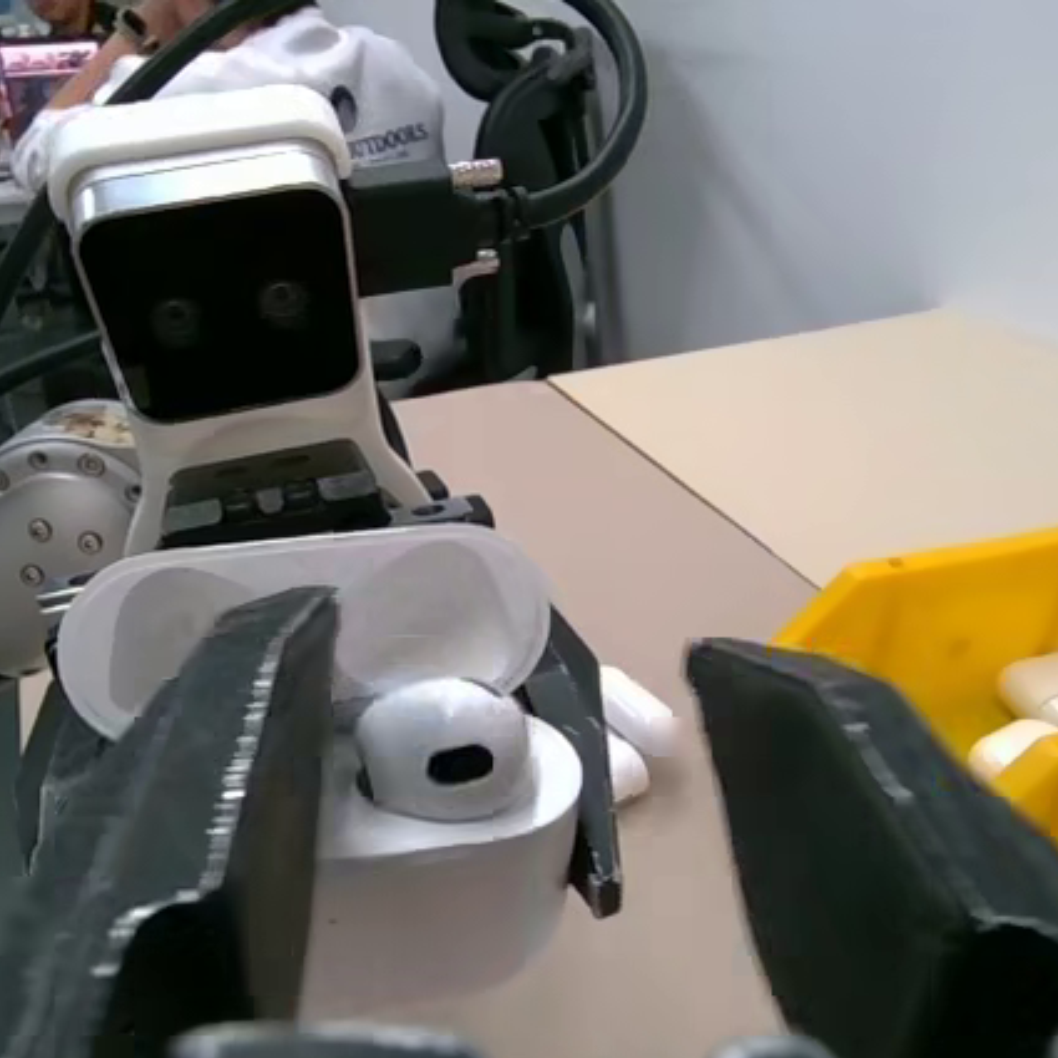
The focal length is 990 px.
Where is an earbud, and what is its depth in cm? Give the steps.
Location: (444, 745)
Endpoints: (360, 754), (529, 745)
Size in pixels = sqrt((529 - 360)^2 + (754 - 745)^2) = 169 px
Physical size ≈ 1.8 cm
Depth = focal length * physical size / size in pixels = 990 * 1.8 / 169 = 10.5 cm
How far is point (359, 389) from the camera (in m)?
0.170
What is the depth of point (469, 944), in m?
0.111
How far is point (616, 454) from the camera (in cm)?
65.3
